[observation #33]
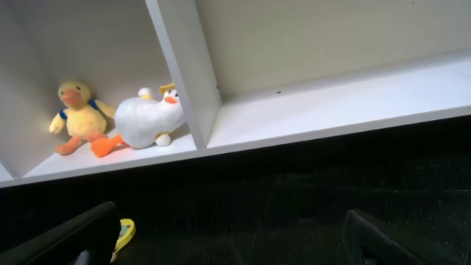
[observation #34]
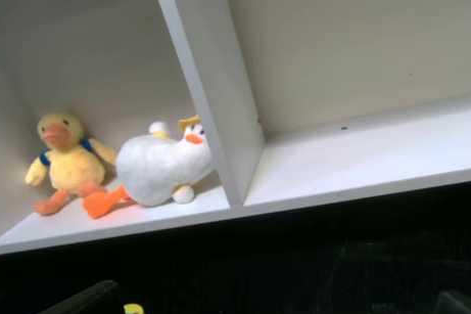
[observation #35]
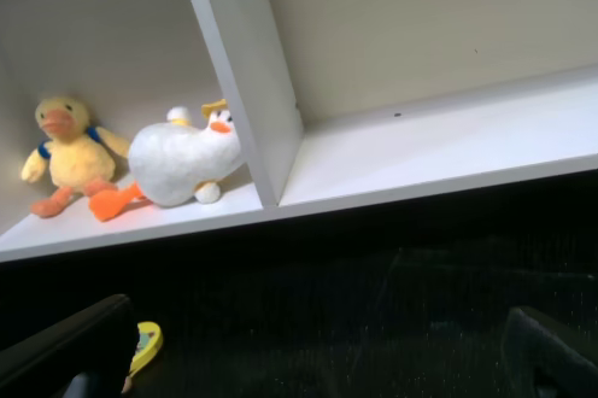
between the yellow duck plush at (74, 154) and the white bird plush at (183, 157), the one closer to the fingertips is the white bird plush.
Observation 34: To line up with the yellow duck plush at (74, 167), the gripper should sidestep left.
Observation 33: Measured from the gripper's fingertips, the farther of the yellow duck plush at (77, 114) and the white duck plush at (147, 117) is the yellow duck plush.
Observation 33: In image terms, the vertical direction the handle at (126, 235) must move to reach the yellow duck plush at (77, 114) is up.
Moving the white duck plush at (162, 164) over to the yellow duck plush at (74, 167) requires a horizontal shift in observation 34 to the left.
